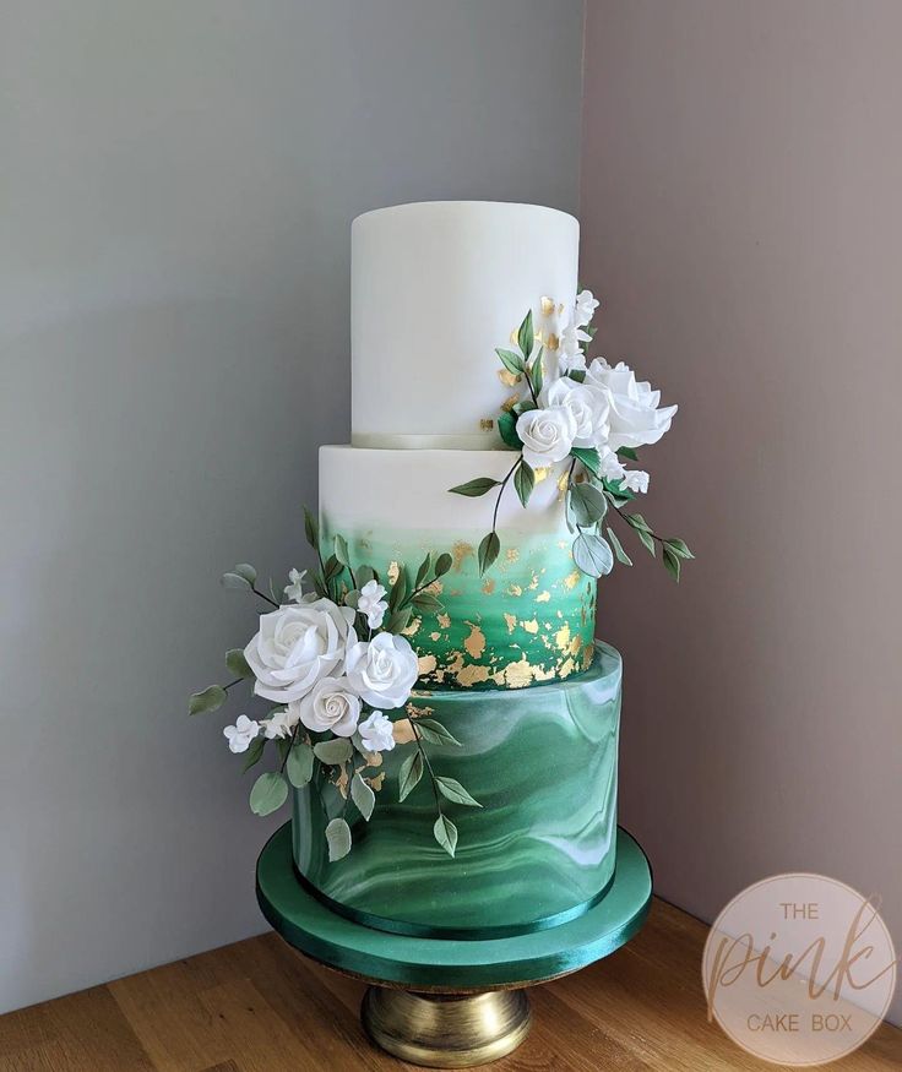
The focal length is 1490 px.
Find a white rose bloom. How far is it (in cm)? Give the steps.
Pixel: (298, 648)
Opposite edges: (254, 690), (348, 607)
Size in the image = sqrt((348 - 254)^2 + (690 - 607)^2) = 125 px
Real size: about 8.8 cm
Distance = focal length * real size / size in the image = 1490 * 8.8 / 125 = 104.9 cm
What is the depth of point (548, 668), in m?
1.090
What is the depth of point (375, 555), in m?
1.082
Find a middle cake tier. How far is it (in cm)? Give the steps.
Pixel: (474, 605)
Opposite edges: (325, 446), (585, 669)
Size in the image = sqrt((585 - 325)^2 + (669 - 446)^2) = 343 px
Real size: about 24.7 cm
Distance = focal length * real size / size in the image = 1490 * 24.7 / 343 = 107.3 cm
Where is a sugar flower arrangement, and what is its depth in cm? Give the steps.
Pixel: (338, 690)
Opposite edges: (306, 511), (348, 852)
Size in the image = sqrt((348 - 306)^2 + (852 - 511)^2) = 344 px
Real size: about 24.0 cm
Distance = focal length * real size / size in the image = 1490 * 24.0 / 344 = 104.0 cm
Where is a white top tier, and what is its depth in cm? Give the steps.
Pixel: (446, 314)
Opposite edges: (373, 446), (505, 203)
Size in the image = sqrt((505 - 373)^2 + (446 - 203)^2) = 277 px
Real size: about 20.0 cm
Distance = focal length * real size / size in the image = 1490 * 20.0 / 277 = 107.6 cm
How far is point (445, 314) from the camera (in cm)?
106.6
